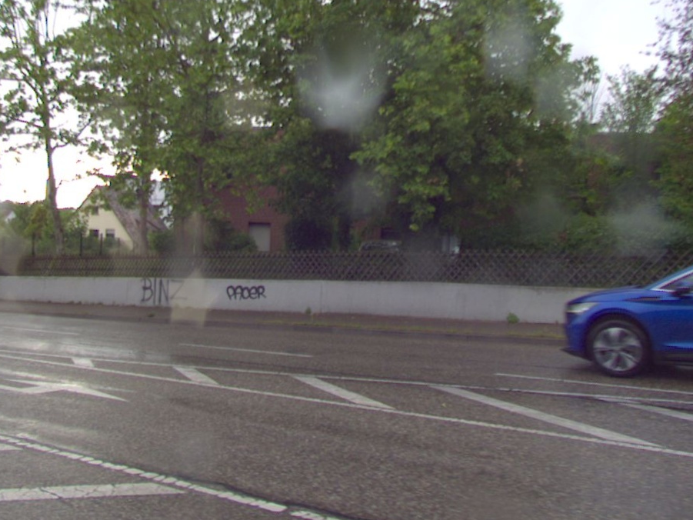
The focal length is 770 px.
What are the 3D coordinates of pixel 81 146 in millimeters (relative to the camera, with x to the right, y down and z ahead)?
(-10980, -4560, 30732)

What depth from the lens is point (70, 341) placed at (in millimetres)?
14107

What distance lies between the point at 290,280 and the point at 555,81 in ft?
26.0

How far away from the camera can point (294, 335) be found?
1609 cm

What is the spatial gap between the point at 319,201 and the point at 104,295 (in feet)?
26.6

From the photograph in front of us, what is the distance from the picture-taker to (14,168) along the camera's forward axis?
25069 millimetres

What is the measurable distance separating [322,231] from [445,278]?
4.40 meters

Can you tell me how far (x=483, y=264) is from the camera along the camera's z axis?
18596mm

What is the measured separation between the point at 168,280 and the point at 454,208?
9.20 metres

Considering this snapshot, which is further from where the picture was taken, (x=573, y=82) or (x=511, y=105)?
(x=573, y=82)

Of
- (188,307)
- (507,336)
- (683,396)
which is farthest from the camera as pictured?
(188,307)

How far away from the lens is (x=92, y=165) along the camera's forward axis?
26785 millimetres

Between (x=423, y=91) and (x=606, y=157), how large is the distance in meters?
5.24

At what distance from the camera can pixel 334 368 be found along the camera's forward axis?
34.9 ft

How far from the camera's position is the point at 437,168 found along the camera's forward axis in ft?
55.9

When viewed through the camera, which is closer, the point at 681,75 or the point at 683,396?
the point at 683,396

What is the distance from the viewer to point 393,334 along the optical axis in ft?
50.1

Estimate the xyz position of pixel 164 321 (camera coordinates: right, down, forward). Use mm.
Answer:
(-4549, 1502, 18852)

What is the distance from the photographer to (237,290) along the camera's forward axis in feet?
68.3

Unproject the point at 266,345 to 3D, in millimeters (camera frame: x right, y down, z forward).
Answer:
(-1452, 1487, 13648)

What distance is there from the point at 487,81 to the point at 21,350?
10900 millimetres

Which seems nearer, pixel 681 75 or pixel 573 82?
pixel 681 75

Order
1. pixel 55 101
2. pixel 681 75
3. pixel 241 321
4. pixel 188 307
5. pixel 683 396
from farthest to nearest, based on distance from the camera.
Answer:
1. pixel 55 101
2. pixel 188 307
3. pixel 241 321
4. pixel 681 75
5. pixel 683 396
